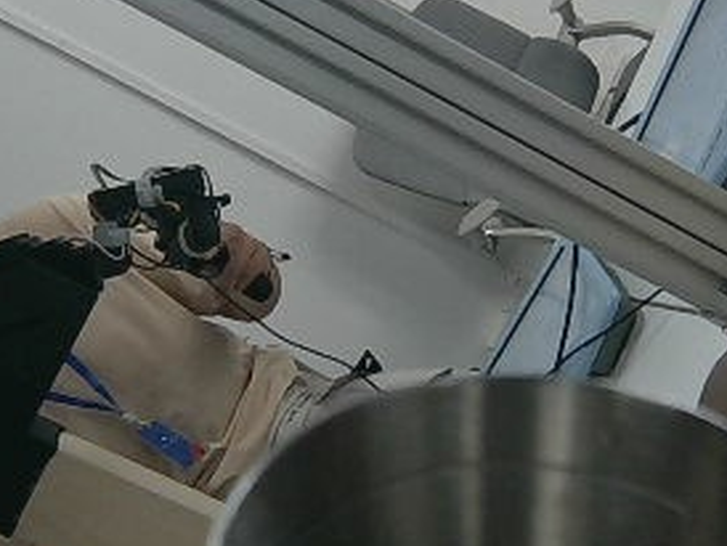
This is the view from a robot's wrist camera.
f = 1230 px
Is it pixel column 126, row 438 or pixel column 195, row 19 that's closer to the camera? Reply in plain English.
It's pixel column 195, row 19.
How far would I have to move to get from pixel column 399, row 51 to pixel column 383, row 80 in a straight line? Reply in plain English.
They're about 0.7 in apart.
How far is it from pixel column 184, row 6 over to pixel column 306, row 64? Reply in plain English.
roughly 2.6 in
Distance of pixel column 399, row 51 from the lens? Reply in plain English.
Looks like 24.7 in.
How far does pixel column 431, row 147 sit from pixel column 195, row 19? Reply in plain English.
Roughly 5.3 in.
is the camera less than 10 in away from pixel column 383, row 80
No.
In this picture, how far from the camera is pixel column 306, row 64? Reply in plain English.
About 24.4 in from the camera.
